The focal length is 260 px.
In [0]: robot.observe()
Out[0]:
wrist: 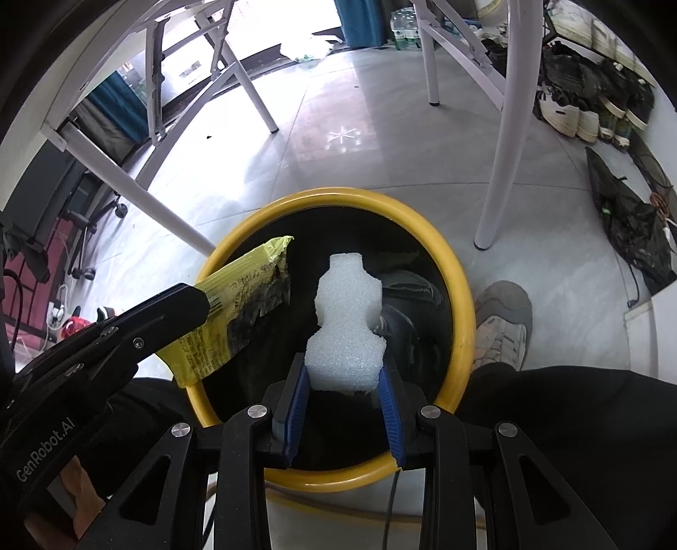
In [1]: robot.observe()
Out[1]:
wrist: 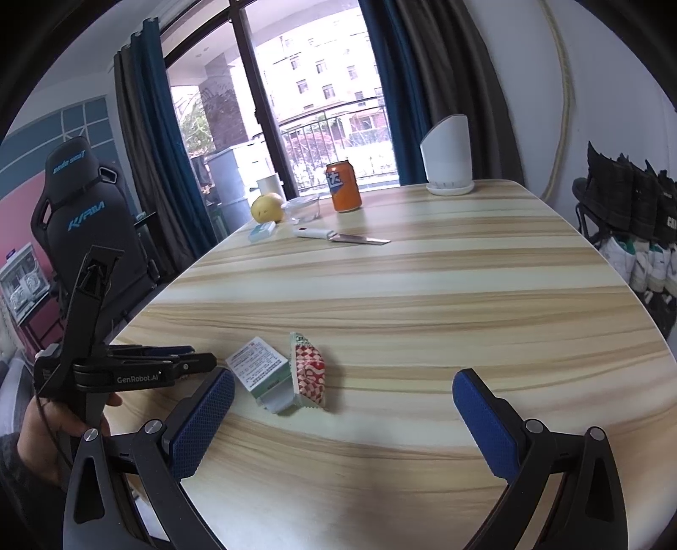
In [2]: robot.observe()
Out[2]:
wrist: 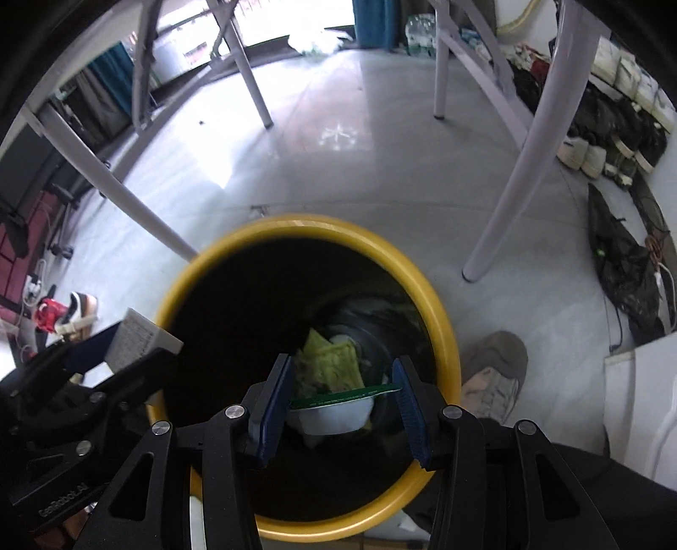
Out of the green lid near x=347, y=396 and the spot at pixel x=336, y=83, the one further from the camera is the spot at pixel x=336, y=83.
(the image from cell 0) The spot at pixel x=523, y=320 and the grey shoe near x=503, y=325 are 1.3 inches apart.
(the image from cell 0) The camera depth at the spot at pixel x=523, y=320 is 11.3 inches.
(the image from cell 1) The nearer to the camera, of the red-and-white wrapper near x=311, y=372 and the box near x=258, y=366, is the red-and-white wrapper.
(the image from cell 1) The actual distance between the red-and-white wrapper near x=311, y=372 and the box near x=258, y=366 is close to 2.1 inches.
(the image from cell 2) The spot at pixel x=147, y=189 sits 26.0 inches from the camera.
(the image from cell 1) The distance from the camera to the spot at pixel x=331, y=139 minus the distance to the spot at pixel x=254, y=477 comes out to 64.3 inches.
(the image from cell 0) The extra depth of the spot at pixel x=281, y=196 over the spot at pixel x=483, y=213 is 9.4 inches.
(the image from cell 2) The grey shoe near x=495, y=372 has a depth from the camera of 11.0 inches.
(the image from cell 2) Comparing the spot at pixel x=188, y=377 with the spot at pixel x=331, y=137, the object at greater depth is the spot at pixel x=331, y=137.
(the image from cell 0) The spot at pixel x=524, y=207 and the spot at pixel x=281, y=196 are 20.8 inches apart.
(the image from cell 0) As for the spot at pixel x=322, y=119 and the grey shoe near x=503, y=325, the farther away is the spot at pixel x=322, y=119.
